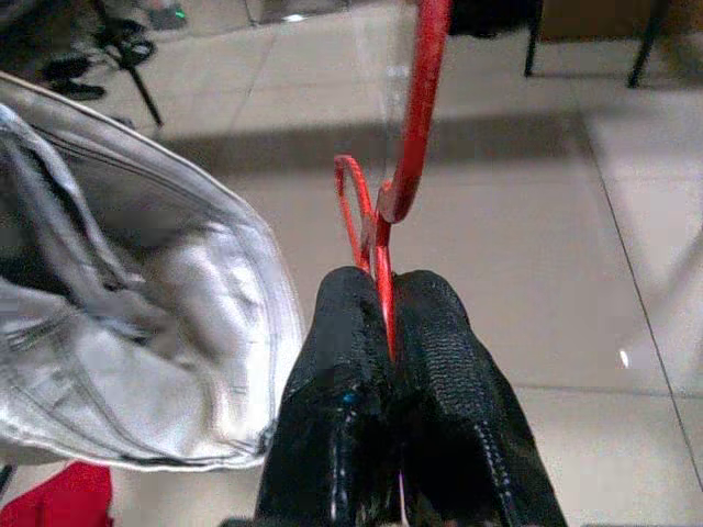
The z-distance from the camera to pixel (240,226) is 34.9 centimeters.
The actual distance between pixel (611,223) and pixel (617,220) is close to 2.1 centimeters.
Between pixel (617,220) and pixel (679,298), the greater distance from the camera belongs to pixel (617,220).
